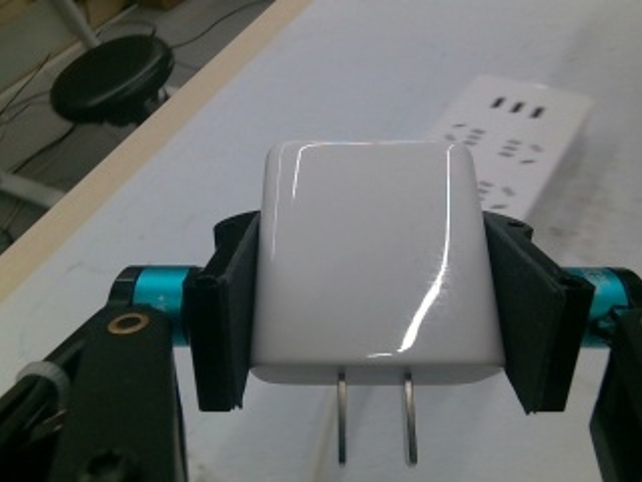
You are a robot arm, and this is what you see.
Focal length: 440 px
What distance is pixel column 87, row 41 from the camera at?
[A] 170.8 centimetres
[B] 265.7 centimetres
[A]
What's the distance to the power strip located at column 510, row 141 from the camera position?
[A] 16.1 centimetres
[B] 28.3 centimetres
[B]
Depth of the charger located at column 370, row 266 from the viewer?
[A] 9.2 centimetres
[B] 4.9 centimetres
[A]
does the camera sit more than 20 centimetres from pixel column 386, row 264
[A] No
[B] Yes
[A]
